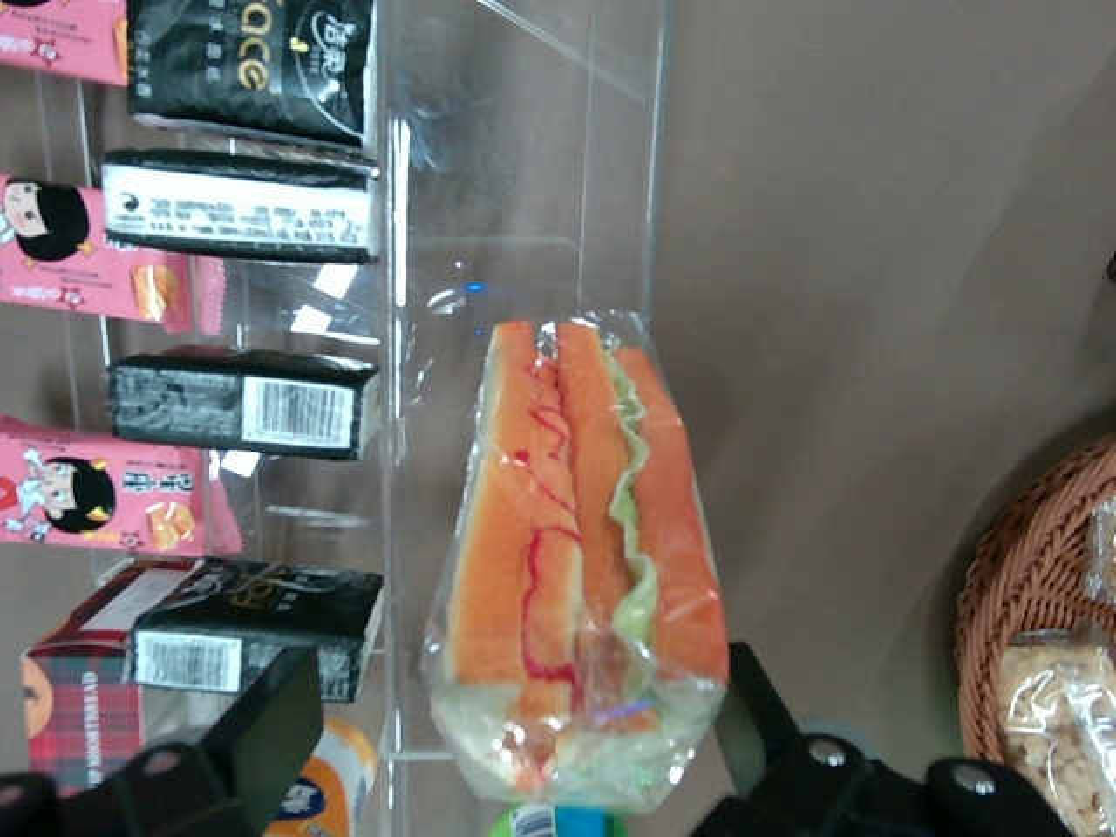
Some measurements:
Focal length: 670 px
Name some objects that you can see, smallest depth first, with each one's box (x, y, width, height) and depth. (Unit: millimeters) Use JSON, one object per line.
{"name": "black snack package", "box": [101, 150, 276, 113], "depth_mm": 187}
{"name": "black snack package", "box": [108, 345, 270, 115], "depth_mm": 198}
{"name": "black snack package", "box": [127, 0, 248, 152], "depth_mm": 201}
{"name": "black snack package", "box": [127, 558, 257, 145], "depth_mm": 217}
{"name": "red plaid box", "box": [23, 560, 171, 233], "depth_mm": 252}
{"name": "pink snack package", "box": [0, 174, 225, 161], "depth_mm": 257}
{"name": "pink snack package", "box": [0, 417, 242, 139], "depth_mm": 276}
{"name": "clear plastic container", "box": [0, 0, 671, 837], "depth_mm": 324}
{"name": "brown wicker basket", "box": [957, 434, 159, 328], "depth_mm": 331}
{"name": "clear bagged snack", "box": [997, 631, 119, 206], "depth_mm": 358}

